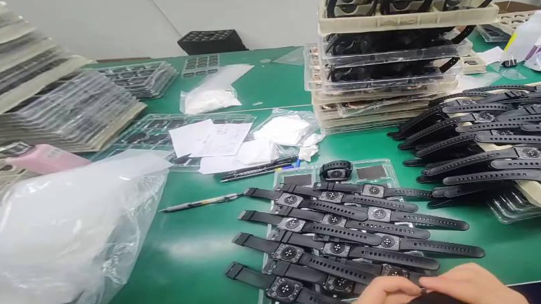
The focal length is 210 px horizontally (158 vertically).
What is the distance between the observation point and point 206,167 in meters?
0.516

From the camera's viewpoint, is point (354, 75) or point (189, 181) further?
point (189, 181)

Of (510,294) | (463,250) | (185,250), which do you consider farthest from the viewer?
(185,250)

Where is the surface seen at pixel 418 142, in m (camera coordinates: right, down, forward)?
(0.303, -0.038, 0.390)

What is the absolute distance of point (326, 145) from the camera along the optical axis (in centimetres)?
49.2

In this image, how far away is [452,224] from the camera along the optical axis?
0.235 meters

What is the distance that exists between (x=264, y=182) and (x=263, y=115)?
0.280 metres

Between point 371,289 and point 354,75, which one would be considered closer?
point 371,289

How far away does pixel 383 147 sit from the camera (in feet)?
1.377

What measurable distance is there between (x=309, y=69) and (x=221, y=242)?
44.5 cm

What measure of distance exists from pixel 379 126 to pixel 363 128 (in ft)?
0.133

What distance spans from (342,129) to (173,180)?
1.341 ft

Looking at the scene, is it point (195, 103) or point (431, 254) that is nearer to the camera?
point (431, 254)

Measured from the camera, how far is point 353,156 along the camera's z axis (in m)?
0.435

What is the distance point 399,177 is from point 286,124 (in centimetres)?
32.7

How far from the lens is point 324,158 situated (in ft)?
1.521

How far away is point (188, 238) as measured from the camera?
1.388 feet

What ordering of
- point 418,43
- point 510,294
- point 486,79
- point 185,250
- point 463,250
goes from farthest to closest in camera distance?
point 486,79 → point 185,250 → point 418,43 → point 463,250 → point 510,294

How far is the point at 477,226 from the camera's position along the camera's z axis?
8.96 inches

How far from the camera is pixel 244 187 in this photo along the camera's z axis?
0.463m

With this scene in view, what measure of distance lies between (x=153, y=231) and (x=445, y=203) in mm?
523

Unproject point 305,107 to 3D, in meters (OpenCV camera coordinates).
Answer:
(0.096, -0.169, 0.640)

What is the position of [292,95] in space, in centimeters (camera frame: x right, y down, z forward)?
(6.9, -22.7, 71.4)
